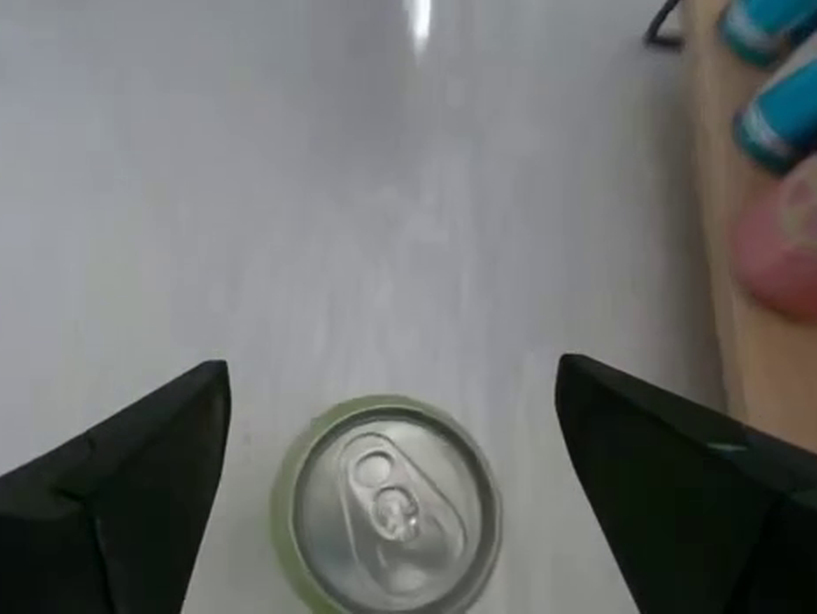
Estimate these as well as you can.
### Which side should I shove the light wooden board at (812,376) from, left or right, so it slides out of the frame across the closer side edge?
left

### From the middle of the image, which direction, left or right, should a sideways sweep go so that it meets the light wooden board at (812,376) on its way to the border?
right

